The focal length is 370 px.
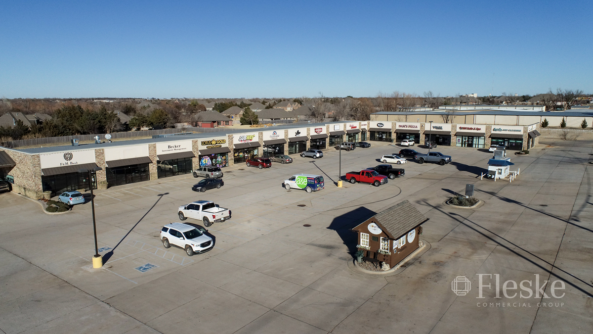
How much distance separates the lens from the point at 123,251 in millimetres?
21578

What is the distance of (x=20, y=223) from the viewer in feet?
90.4

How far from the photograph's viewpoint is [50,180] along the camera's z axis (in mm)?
34312

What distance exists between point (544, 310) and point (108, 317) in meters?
17.3

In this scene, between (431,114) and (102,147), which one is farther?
(431,114)

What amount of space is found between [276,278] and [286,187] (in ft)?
61.0

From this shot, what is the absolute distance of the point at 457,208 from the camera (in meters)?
29.0

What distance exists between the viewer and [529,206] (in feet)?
95.9

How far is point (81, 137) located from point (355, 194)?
60397 millimetres

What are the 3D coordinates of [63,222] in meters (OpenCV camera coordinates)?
(-17.22, 4.14, 27.38)

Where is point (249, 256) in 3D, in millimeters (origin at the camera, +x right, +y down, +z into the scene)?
(-2643, 4982, 20703)

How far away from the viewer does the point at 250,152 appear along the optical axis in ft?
176

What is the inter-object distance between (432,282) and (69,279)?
17.5 meters

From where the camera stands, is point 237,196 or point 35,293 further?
point 237,196

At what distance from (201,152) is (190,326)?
34524mm

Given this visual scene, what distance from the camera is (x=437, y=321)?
45.7 feet

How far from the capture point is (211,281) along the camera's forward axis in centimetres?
1772

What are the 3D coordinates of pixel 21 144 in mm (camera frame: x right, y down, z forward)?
(-47463, -3916, 63688)

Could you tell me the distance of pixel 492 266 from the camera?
61.1ft

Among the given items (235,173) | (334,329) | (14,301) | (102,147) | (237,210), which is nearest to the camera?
(334,329)

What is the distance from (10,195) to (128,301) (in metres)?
28.6

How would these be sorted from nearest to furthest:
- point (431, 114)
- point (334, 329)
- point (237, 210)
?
point (334, 329) < point (237, 210) < point (431, 114)
